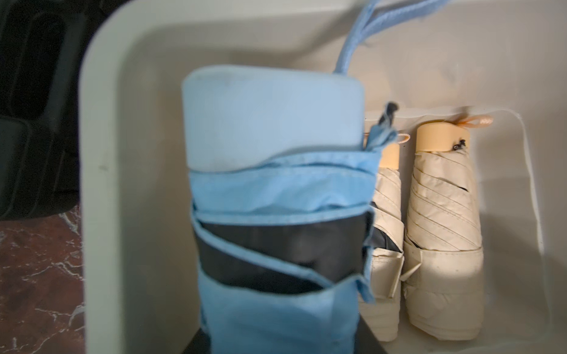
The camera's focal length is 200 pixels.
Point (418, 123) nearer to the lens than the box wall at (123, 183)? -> no
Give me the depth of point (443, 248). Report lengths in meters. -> 0.163 m
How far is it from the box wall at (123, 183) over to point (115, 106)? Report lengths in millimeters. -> 24 mm
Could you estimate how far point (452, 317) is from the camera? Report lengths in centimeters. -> 16.0 cm
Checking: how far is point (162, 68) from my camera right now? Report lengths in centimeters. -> 7.7 cm
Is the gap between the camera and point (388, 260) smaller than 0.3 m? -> yes
